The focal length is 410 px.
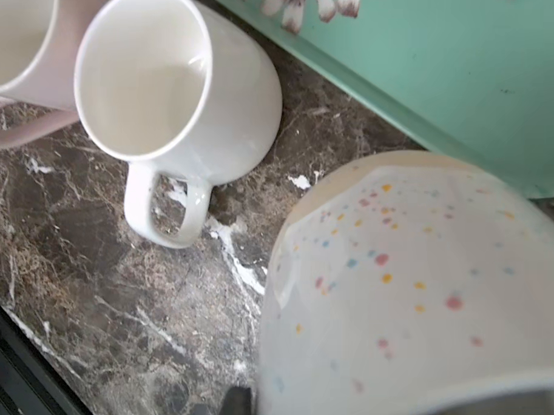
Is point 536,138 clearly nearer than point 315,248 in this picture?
No

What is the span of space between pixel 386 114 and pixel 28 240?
293 mm

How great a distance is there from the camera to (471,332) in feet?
0.202

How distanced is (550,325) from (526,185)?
0.167 metres

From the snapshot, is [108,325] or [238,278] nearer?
[238,278]

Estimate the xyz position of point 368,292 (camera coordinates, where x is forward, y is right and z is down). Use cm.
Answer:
(7.4, 1.6, 1.4)

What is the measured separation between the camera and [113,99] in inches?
8.62

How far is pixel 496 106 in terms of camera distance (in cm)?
21.5

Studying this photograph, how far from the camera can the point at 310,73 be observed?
252mm

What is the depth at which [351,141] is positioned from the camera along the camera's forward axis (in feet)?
0.802

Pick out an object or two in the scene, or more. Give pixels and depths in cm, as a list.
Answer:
- speckled mug (477, 294): 6.7 cm

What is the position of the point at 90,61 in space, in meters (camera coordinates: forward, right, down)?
(0.203, -0.096, -0.071)

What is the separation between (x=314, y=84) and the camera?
25.1 centimetres

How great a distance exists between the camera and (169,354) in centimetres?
28.6

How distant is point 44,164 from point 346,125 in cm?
24.3

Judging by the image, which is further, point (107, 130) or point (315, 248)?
point (107, 130)

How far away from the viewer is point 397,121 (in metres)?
0.218
